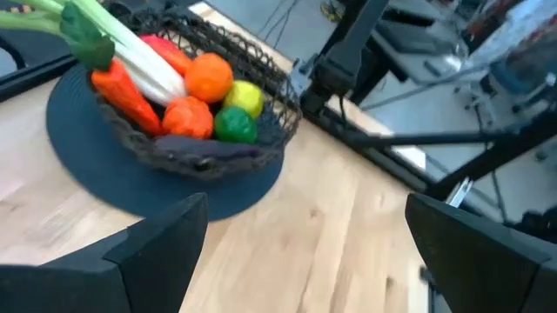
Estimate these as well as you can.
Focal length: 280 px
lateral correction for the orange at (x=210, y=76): 11.9 cm left
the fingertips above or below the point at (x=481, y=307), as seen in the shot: above
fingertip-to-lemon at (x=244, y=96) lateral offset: 7.1 cm left
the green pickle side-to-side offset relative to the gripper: 8.0 cm left
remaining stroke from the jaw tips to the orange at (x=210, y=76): 34.8 cm
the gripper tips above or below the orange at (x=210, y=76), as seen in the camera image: below
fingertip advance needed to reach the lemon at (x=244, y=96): 38.2 cm
